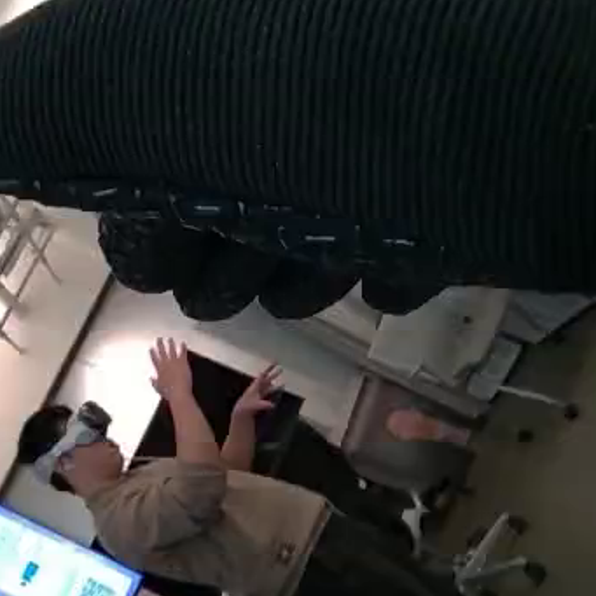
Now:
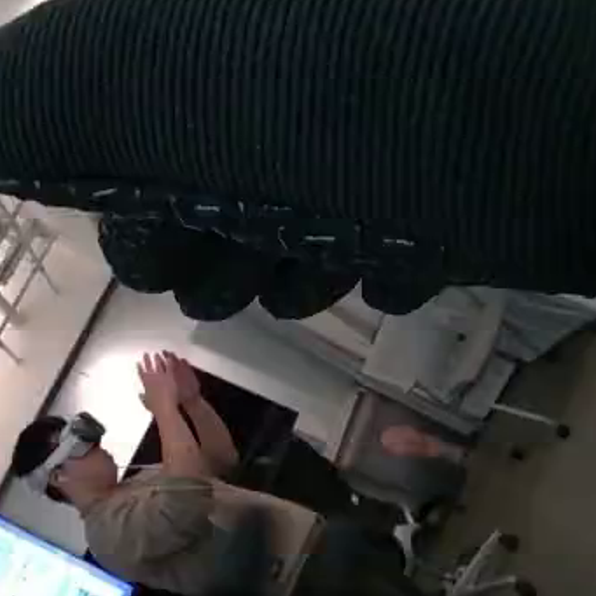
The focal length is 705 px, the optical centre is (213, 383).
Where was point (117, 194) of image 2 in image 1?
on the gripper
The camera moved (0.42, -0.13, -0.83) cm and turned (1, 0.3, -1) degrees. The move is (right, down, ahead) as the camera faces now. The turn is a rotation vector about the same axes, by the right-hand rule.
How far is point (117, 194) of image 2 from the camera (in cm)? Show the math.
Match in image 1: it moves with the camera, so can't triangulate
Depth ~ 9.1 cm
